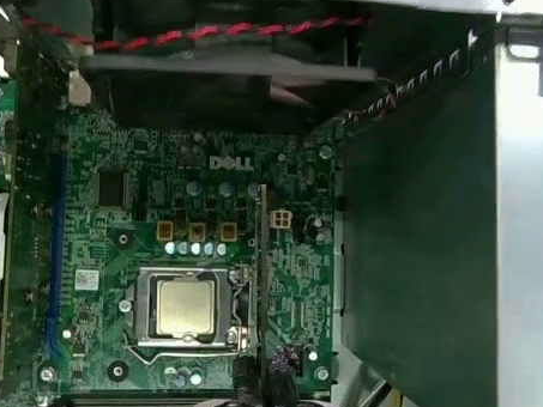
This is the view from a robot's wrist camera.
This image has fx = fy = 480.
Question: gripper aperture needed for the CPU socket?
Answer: 6.2cm

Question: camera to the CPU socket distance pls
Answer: 27.0cm

